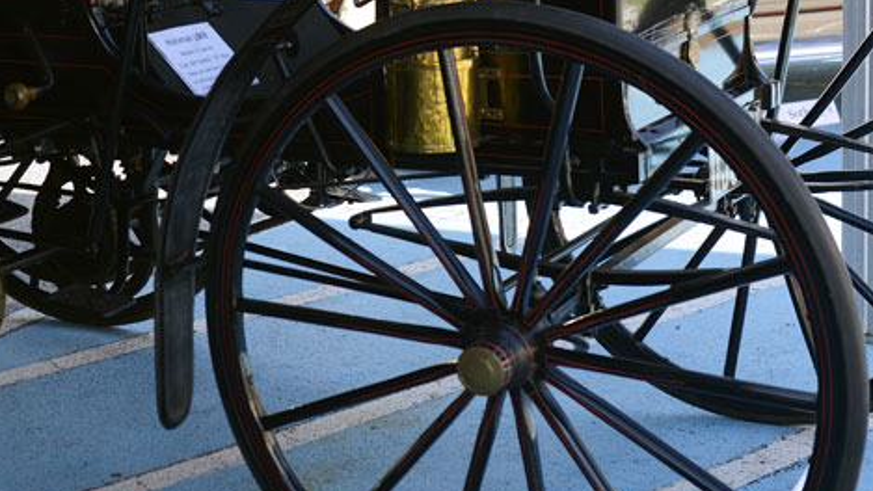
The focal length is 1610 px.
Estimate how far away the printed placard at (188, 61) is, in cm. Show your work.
Edge pixels: (150, 31), (205, 95)
Real size: about 16.1 cm
Size in the image = sqrt((205 - 150)^2 + (95 - 31)^2) = 84 px
Depth = focal length * real size / size in the image = 1610 * 16.1 / 84 = 308.6 cm
